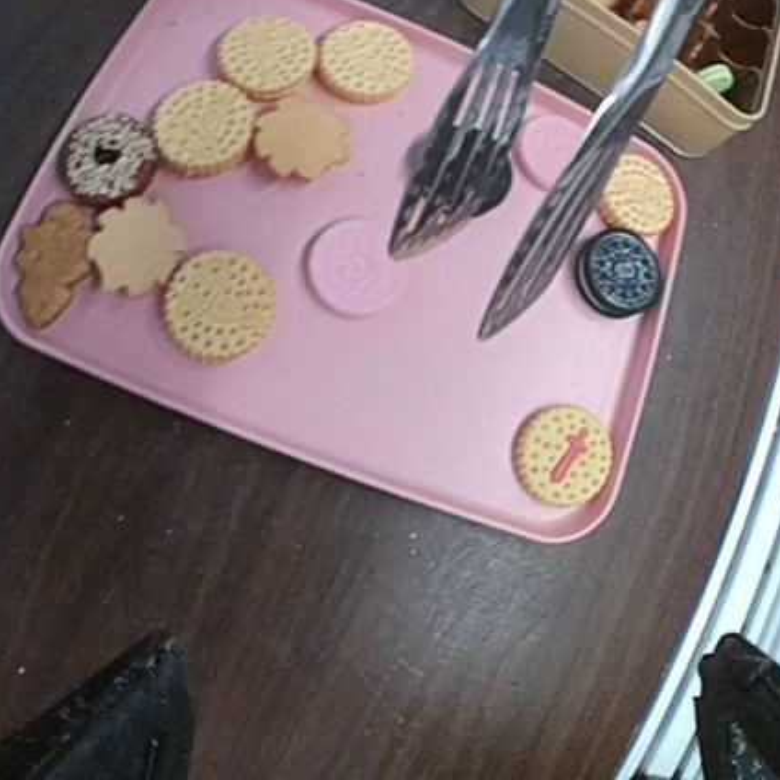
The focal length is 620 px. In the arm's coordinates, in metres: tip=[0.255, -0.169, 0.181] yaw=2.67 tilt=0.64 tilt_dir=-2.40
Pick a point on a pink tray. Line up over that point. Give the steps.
Pink tray: at (392, 401)
Where the gripper would land: (343, 542)
Gap right in the picture ≈ 0.021 m
Gap up in the picture ≈ 0.062 m
Picture right, in the arm's axes = (cos(yaw), sin(yaw)) = (cos(2.67), sin(2.67)) = (-0.891, 0.454)
Picture up, in the arm's axes = (-sin(yaw), cos(yaw)) = (-0.454, -0.891)
Move = gap right × picture right + gap up × picture up = 0.021 × (-0.891, 0.454) + 0.062 × (-0.454, -0.891) = (-0.047, -0.046) m
New position = tip + move = (0.255, -0.169) + (-0.047, -0.046) = (0.208, -0.215) m
Distance to move = √((-0.047)² + (-0.046)²) = 0.066 m
Already lined up (within 0.02 m)? 0.066 ≥ 0.02, so no
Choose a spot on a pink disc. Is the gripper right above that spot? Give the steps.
Pink disc: at (355, 278)
Where the gripper would land: (343, 542)
Gap right in the picture ≈ 0.003 m
Gap up in the picture ≈ 0.116 m
Picture right, in the arm's axes = (cos(yaw), sin(yaw)) = (cos(2.67), sin(2.67)) = (-0.891, 0.454)
Picture up, in the arm's axes = (-sin(yaw), cos(yaw)) = (-0.454, -0.891)
Move = gap right × picture right + gap up × picture up = 0.003 × (-0.891, 0.454) + 0.116 × (-0.454, -0.891) = (-0.055, -0.102) m
New position = tip + move = (0.255, -0.169) + (-0.055, -0.102) = (0.200, -0.271) m
Distance to move = √((-0.055)² + (-0.102)²) = 0.116 m
Lined up (within 0.02 m)? 0.116 ≥ 0.02, so no
